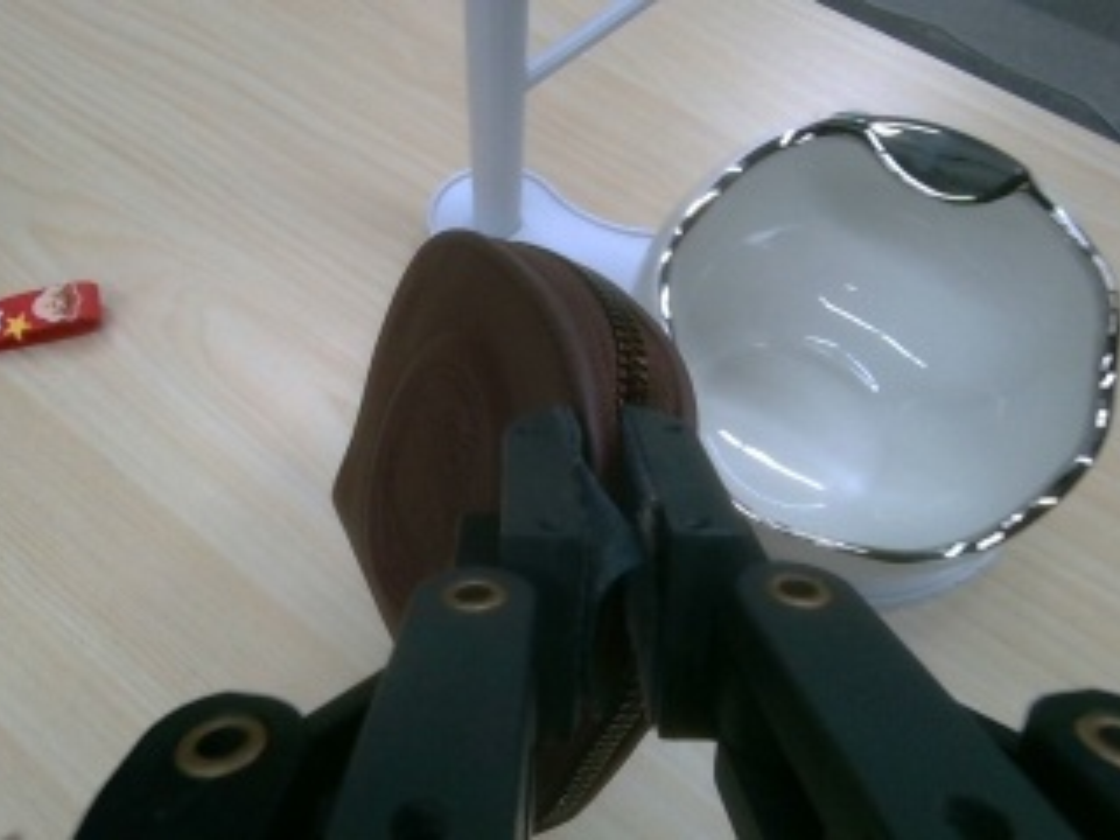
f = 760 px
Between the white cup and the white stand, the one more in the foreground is the white cup.
